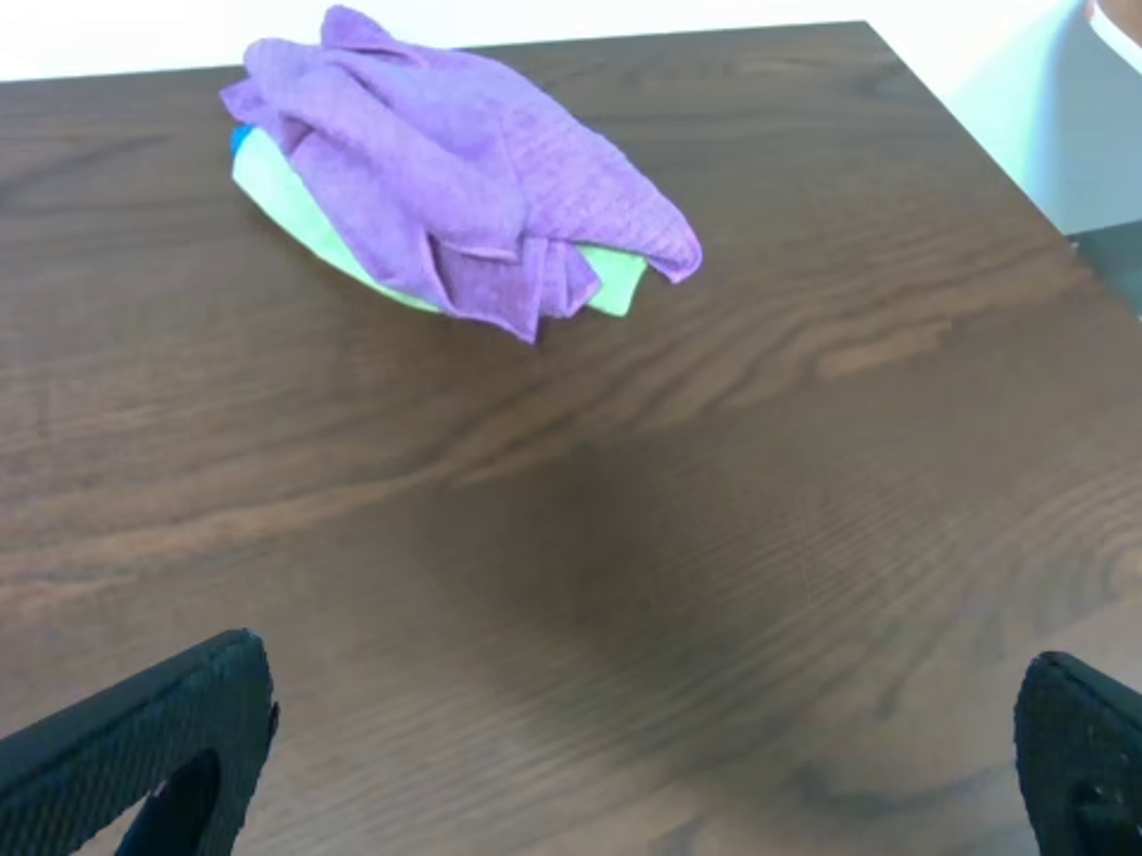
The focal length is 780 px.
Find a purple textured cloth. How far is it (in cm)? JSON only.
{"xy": [460, 174], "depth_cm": 36.9}
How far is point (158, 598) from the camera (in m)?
0.324
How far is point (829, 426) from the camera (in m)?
0.447
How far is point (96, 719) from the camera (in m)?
0.069
